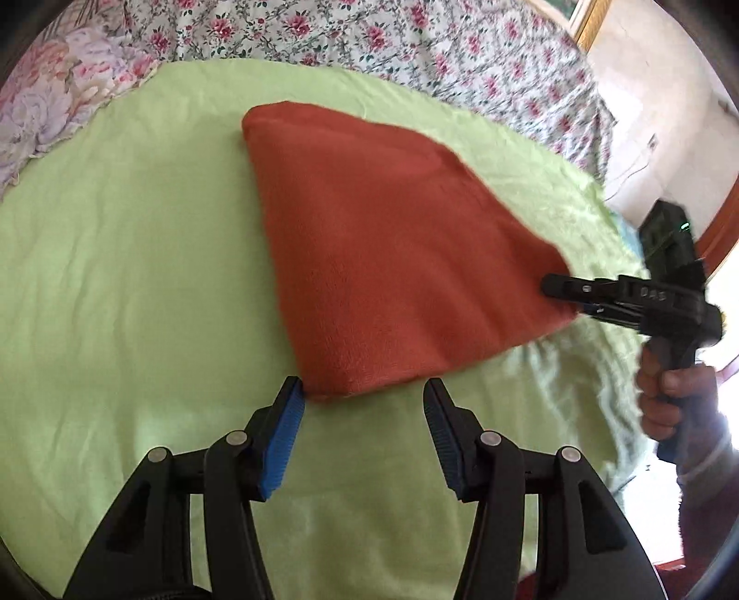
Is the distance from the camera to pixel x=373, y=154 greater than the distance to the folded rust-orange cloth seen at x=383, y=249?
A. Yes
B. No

A

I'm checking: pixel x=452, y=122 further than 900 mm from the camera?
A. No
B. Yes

A

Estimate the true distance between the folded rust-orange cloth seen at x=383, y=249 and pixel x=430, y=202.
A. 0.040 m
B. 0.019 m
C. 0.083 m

C

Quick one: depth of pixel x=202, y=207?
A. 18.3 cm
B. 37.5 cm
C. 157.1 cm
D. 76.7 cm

A

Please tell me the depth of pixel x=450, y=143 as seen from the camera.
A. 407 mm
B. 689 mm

A

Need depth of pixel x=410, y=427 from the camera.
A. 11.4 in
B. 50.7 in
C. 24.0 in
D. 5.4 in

D

